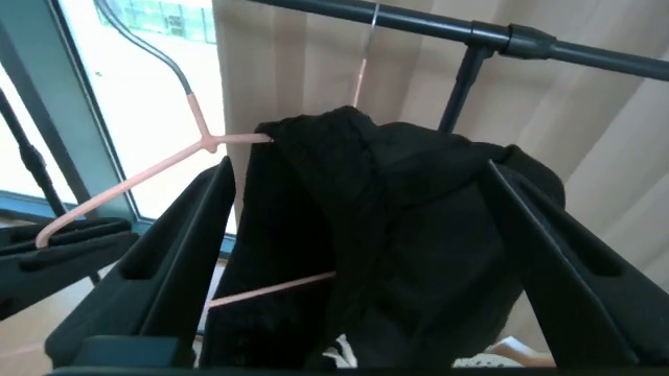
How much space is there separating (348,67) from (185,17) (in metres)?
0.488

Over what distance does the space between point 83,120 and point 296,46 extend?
0.888 m

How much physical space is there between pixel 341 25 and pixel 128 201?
1215 millimetres

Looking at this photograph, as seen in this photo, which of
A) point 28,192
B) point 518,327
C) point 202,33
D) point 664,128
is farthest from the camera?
point 28,192

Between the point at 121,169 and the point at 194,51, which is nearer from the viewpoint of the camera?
the point at 194,51

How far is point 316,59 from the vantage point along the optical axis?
606 mm

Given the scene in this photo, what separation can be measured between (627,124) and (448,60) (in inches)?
13.84

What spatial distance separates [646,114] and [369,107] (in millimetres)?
481

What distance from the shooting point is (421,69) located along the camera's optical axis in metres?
0.577

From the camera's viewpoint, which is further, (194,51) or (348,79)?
(194,51)

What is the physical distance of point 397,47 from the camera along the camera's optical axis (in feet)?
1.853

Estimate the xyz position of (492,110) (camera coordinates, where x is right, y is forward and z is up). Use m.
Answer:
(0.302, 0.627, 0.149)

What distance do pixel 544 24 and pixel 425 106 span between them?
0.698 feet

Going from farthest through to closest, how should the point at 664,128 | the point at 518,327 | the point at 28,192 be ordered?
1. the point at 28,192
2. the point at 518,327
3. the point at 664,128

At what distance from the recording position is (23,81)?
0.923 metres

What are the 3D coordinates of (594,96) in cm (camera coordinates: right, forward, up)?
(45.6, 57.6, 16.2)

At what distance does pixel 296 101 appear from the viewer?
2.218 ft

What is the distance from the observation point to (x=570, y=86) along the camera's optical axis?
0.570 meters

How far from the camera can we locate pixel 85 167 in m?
1.137

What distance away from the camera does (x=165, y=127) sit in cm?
108.8

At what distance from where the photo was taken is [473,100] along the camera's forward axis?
61.9 centimetres

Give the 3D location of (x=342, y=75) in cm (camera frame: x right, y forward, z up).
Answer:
(2.0, 62.3, 21.1)

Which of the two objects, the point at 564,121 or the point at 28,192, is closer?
the point at 564,121
